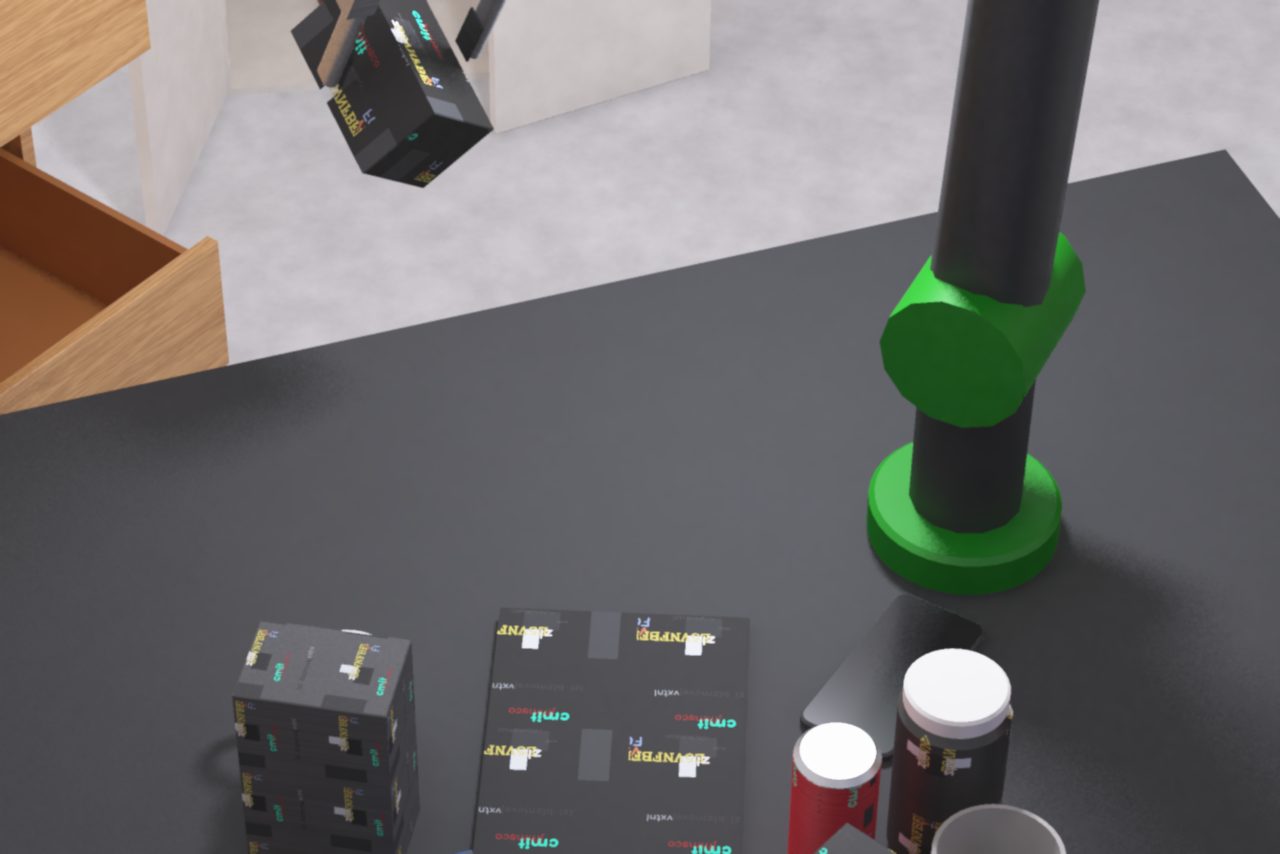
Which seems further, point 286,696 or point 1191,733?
point 1191,733

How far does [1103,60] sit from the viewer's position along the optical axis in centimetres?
388.5

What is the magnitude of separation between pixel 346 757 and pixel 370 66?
0.519m

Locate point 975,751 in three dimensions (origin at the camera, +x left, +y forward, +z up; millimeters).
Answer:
(-203, 2062, -196)

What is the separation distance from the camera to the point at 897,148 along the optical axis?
3758 mm

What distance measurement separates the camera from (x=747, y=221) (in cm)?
366.0

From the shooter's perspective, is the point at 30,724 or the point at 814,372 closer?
the point at 30,724

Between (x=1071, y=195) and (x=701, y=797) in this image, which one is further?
(x=1071, y=195)

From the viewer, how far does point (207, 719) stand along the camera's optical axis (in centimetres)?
224.1

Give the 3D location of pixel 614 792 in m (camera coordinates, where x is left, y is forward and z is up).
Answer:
(0.016, 2.185, -0.234)

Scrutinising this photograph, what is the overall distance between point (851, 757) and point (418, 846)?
30.0 centimetres

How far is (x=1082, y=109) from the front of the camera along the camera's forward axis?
3815mm

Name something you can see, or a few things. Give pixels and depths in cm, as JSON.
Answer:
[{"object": "box", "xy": [327, 742], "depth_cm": 205.7}]

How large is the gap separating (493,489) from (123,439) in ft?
0.888

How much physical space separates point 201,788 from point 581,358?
0.488 metres

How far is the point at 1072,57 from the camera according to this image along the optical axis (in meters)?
2.067

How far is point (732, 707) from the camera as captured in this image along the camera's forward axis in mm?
2241

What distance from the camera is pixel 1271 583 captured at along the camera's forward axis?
7.694 feet
